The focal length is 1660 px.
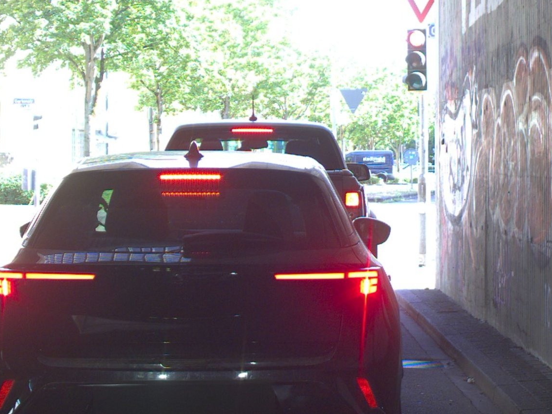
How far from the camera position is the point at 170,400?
6.40m

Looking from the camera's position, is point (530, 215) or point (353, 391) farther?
point (530, 215)

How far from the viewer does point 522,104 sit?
12608 millimetres

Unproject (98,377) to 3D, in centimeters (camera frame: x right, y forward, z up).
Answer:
(-68, 641, -65)

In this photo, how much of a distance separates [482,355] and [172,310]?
6.11 meters

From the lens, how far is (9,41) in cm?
6066

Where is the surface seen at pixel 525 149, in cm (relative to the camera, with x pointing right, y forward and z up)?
(189, 1249, 43)

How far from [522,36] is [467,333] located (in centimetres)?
255

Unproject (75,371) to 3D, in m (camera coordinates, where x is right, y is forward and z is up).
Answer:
(-0.78, 6.48, -0.64)

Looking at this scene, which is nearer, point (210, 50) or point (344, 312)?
point (344, 312)

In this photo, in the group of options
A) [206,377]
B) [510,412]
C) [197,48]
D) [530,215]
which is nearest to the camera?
[206,377]

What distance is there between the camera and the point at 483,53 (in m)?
15.1

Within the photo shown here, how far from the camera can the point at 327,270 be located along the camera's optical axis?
6501 mm

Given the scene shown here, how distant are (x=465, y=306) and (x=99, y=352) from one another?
9.89m

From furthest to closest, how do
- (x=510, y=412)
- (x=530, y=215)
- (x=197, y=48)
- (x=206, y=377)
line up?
(x=197, y=48) → (x=530, y=215) → (x=510, y=412) → (x=206, y=377)

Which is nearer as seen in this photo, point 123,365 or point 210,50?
point 123,365

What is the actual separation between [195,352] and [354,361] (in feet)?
2.06

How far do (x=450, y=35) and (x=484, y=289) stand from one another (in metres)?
3.89

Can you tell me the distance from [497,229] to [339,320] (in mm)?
7671

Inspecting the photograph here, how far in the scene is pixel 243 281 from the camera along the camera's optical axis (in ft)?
21.1

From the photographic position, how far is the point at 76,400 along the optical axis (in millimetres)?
6502

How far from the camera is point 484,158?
1489 cm

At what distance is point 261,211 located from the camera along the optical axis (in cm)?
668
